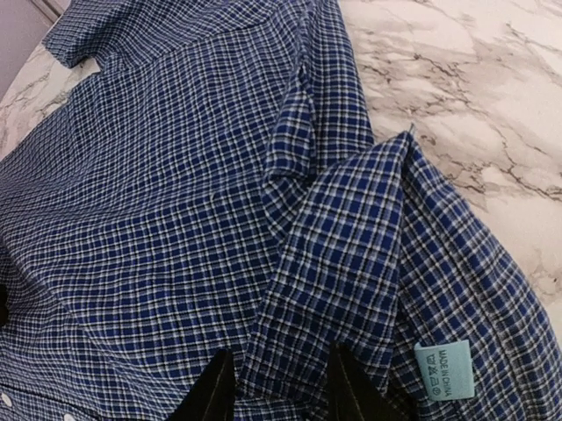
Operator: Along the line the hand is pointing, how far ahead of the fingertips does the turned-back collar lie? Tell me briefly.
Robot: 1.1 in more.
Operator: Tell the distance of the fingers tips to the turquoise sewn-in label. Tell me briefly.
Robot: My estimate: 2.4 in.
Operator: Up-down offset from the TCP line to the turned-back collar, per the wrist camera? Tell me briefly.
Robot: Moving 1.4 in up aligns it.
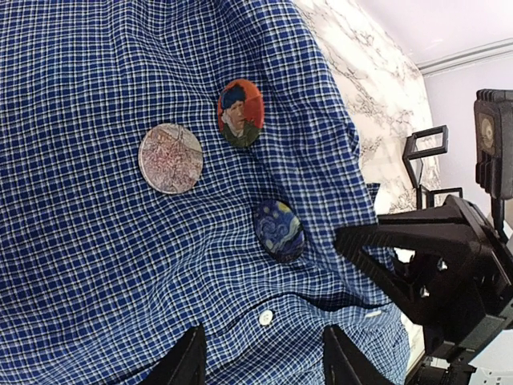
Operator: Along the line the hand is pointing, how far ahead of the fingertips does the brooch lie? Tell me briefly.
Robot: 4.4 in more.
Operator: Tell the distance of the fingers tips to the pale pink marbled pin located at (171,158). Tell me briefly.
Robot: My estimate: 4.6 in.
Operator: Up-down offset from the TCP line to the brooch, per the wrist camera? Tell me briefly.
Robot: Moving 2.6 in up aligns it.
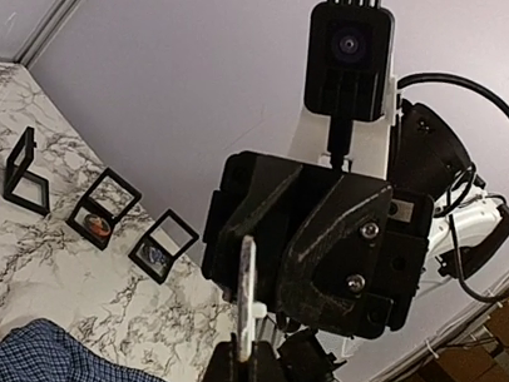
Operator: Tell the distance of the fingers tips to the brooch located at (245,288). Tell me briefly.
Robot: My estimate: 0.8 in.
